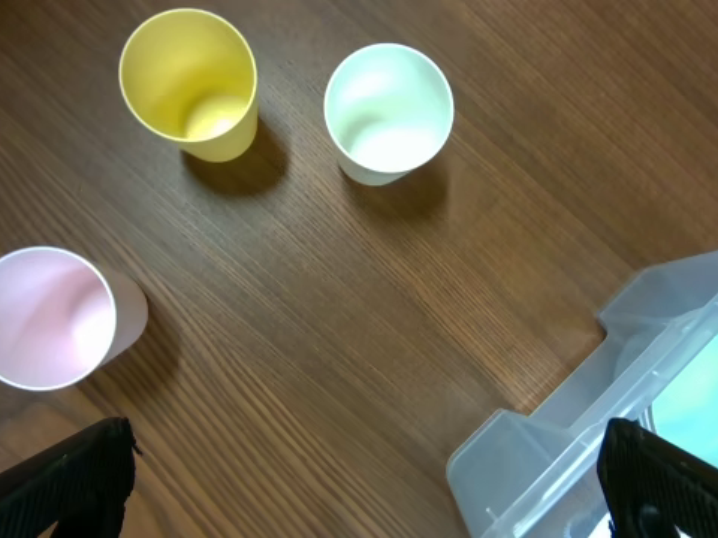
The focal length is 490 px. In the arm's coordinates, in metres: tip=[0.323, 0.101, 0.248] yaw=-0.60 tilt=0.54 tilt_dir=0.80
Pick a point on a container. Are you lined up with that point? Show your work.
Container: pixel (527, 443)
Where the gripper would land: (331, 341)
Gap right in the picture ≈ 0.127 m
Gap up in the picture ≈ -0.062 m
Picture right, in the arm's axes = (cos(yaw), sin(yaw)) = (cos(-0.60), sin(-0.60)) = (0.825, -0.565)
Picture up, in the arm's axes = (-sin(yaw), cos(yaw)) = (0.565, 0.825)
Move = gap right · picture right + gap up · picture up = 0.127 · (0.825, -0.565) + (-0.062) · (0.565, 0.825) = (0.070, -0.123) m
New position = tip + move = (0.323, 0.101) + (0.070, -0.123) = (0.393, -0.022) m
Distance to move = √(0.070² + (-0.123)²) = 0.142 m
Lined up (within 0.02 m)? 0.142 ≥ 0.02, so no
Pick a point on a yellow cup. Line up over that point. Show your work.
Yellow cup: pixel (187, 66)
Where the gripper would land: (331, 341)
Gap right in the picture ≈ -0.098 m
Gap up in the picture ≈ 0.181 m
Picture right, in the arm's axes = (cos(yaw), sin(yaw)) = (cos(-0.60), sin(-0.60)) = (0.825, -0.565)
Picture up, in the arm's axes = (-sin(yaw), cos(yaw)) = (0.565, 0.825)
Move = gap right · picture right + gap up · picture up = -0.098 · (0.825, -0.565) + 0.181 · (0.565, 0.825) = (0.021, 0.205) m
New position = tip + move = (0.323, 0.101) + (0.021, 0.205) = (0.344, 0.306) m
Distance to move = √(0.021² + 0.205²) = 0.206 m
Lined up before moving (within 0.02 m)? 0.206 ≥ 0.02, so no
